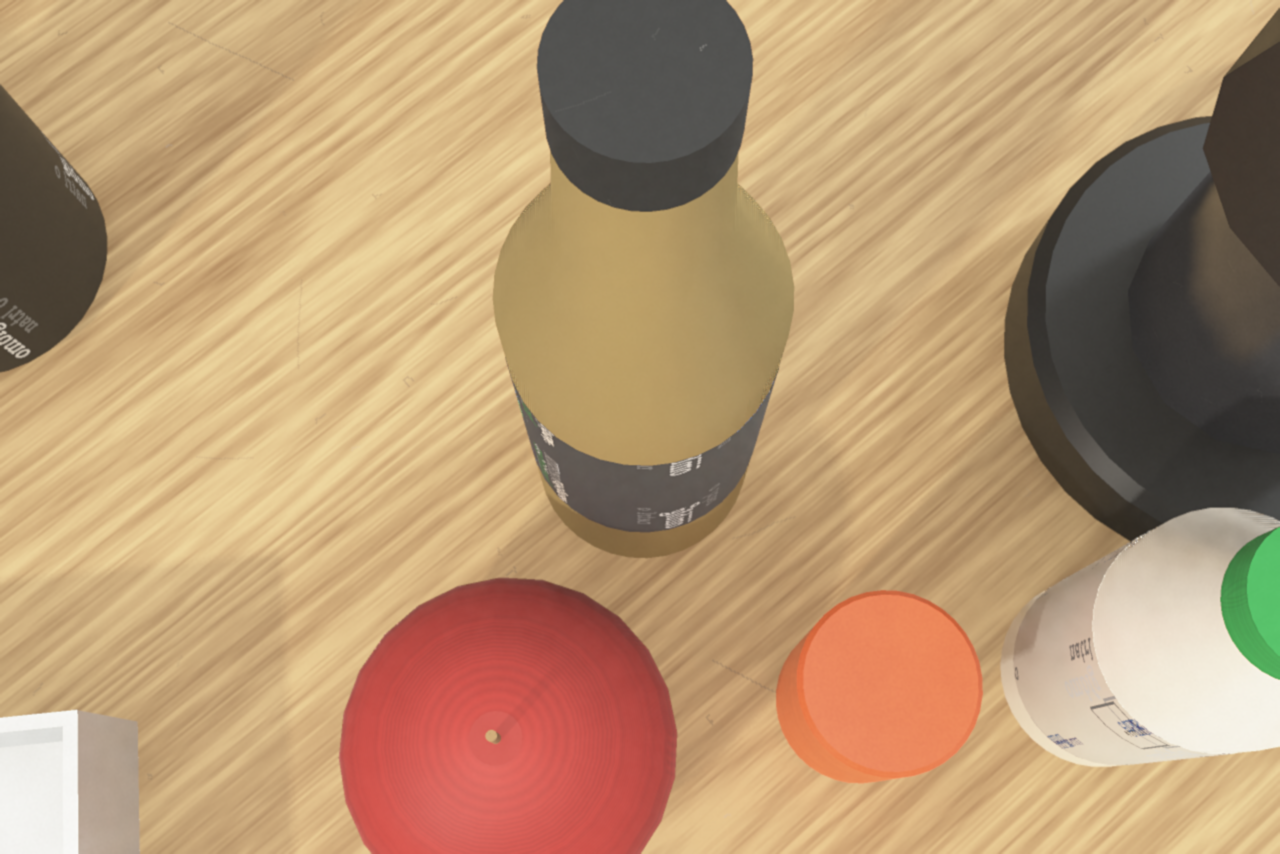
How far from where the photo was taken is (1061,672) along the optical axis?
14.01 inches

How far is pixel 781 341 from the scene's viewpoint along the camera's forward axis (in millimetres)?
291

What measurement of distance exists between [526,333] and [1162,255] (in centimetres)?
18.4

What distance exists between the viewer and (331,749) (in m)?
0.408

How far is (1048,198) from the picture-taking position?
17.70 inches

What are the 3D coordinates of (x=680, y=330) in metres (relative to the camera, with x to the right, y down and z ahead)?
(0.007, -0.017, 0.262)

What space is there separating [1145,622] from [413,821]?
6.50 inches

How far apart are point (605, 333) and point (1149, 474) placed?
0.193m

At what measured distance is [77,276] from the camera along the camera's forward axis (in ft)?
1.380

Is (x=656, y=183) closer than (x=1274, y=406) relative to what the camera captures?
Yes

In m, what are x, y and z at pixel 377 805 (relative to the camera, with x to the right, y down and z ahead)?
(-0.060, 0.087, 0.342)

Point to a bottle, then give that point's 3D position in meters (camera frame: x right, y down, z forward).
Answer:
(643, 276), at (0.001, -0.025, 0.243)

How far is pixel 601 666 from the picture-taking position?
347 millimetres

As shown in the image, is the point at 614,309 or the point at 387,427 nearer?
the point at 614,309

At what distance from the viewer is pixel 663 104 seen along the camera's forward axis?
0.204 meters

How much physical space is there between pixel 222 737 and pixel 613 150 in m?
0.265

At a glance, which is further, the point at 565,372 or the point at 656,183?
the point at 565,372

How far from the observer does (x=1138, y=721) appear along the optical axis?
0.324 meters
